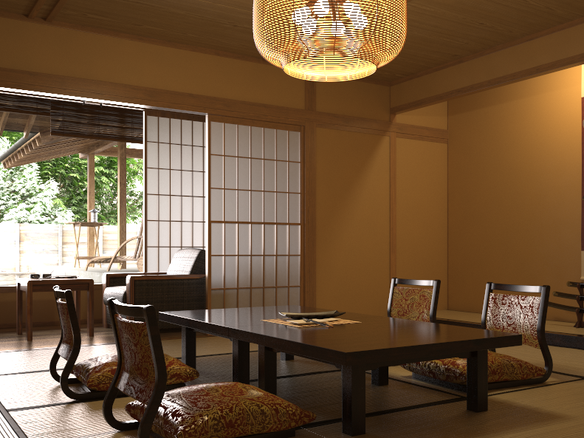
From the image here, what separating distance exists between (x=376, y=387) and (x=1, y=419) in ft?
6.03

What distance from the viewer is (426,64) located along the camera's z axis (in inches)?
245

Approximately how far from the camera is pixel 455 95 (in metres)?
6.05

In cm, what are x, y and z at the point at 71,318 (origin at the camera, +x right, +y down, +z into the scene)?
(-108, 49, 323)

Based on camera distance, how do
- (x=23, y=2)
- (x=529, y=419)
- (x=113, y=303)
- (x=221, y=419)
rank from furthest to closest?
(x=23, y=2) → (x=529, y=419) → (x=113, y=303) → (x=221, y=419)

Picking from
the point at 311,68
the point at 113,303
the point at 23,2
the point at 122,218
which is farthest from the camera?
the point at 122,218

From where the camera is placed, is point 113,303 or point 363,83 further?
point 363,83

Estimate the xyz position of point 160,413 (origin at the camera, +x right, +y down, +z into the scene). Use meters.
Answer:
(-0.50, 0.74, 2.47)

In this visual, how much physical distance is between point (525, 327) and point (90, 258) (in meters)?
8.36

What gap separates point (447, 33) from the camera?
210 inches

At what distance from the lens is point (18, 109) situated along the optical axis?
21.7 feet

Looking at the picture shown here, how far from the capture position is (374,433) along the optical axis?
2.59 m

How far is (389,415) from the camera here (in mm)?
2878

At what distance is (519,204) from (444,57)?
1613 millimetres

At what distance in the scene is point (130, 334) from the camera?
7.97ft

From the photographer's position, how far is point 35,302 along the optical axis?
6.55m

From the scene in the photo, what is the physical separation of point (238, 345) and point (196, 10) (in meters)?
2.68

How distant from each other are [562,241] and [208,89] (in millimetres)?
3481

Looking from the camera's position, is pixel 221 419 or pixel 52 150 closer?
pixel 221 419

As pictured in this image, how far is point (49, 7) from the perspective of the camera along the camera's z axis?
4.87 meters

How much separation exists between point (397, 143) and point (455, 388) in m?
3.88

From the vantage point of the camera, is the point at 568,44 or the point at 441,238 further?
the point at 441,238

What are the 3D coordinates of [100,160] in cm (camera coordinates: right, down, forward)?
(-578, -175, 2006)
